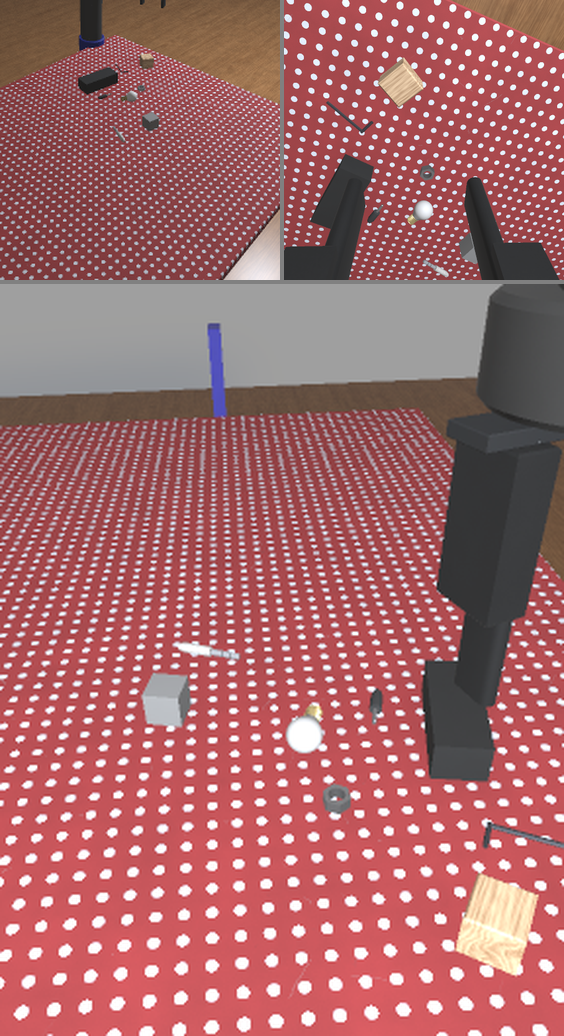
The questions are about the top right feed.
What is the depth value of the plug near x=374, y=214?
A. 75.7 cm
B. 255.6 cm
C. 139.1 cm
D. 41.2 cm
D. 41.2 cm
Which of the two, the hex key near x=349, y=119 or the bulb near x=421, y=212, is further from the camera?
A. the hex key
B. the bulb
B. the bulb
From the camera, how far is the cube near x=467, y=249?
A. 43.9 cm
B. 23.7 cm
A. 43.9 cm
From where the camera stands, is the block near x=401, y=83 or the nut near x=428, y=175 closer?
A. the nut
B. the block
B. the block
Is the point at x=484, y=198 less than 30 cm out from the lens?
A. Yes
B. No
A. Yes
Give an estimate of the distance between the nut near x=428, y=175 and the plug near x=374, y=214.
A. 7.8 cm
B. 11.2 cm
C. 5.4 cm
B. 11.2 cm
